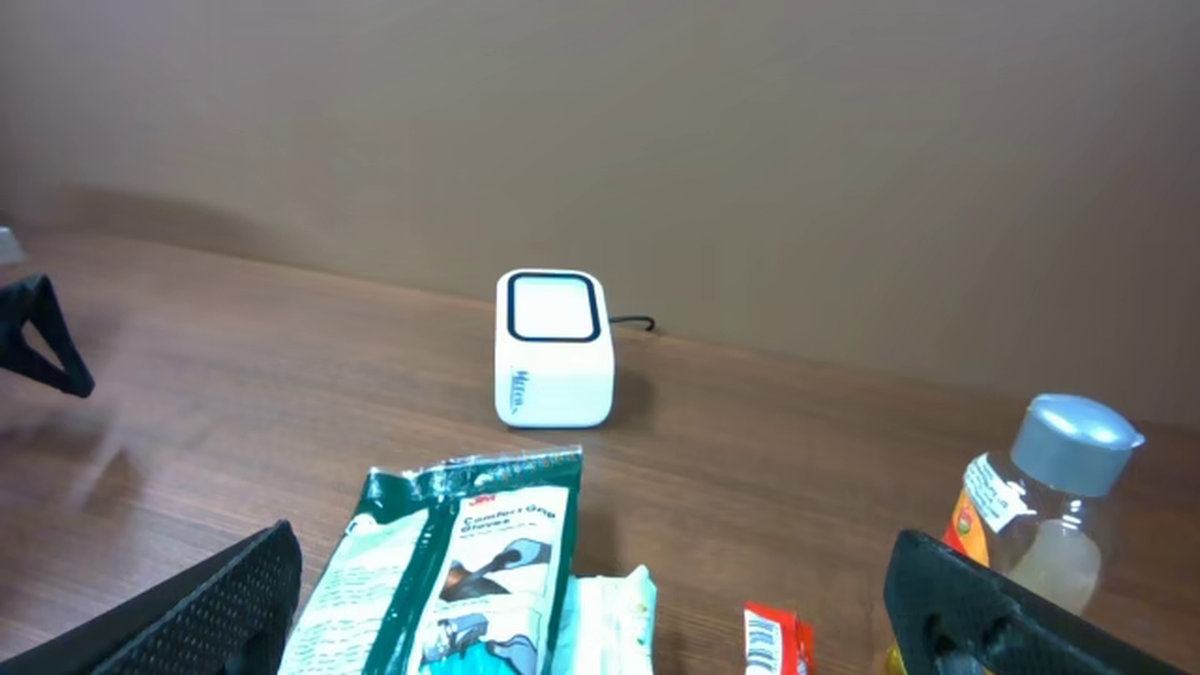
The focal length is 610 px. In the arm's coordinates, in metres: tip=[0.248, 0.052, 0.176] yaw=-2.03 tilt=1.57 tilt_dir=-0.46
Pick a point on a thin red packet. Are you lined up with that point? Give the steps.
Thin red packet: pixel (780, 640)
Going straight down, the gripper lands: below the picture
Error right in the picture: about 0.091 m
Error up in the picture: about 0.109 m
Picture right, in the arm's axes = (cos(yaw), sin(yaw)) = (cos(-2.03), sin(-2.03)) = (-0.443, -0.896)
Picture up, in the arm's axes = (-sin(yaw), cos(yaw)) = (0.896, -0.443)
Move = error right * picture right + error up * picture up = 0.091 * (-0.443, -0.896) + 0.109 * (0.896, -0.443) = (0.057, -0.130) m
Goal = tip + move = (0.248, 0.052) + (0.057, -0.130) = (0.305, -0.078) m
Length of the move = sqrt(0.057^2 + (-0.130)^2) = 0.142 m
Lined up (within 0.02 m)? 0.142 >= 0.02, so no
